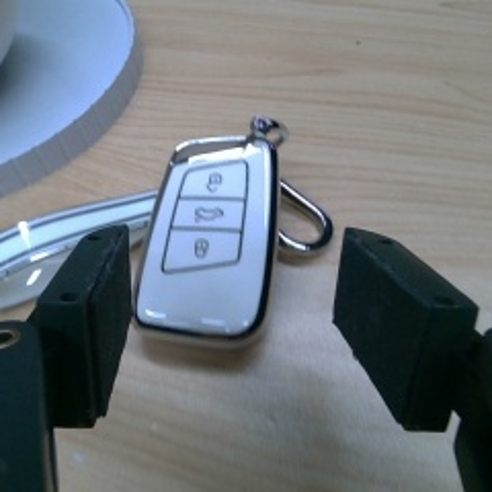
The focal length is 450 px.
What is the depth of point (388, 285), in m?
0.08
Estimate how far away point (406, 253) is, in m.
0.09
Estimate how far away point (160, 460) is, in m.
0.12
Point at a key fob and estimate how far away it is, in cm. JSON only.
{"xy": [203, 279], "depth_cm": 12.8}
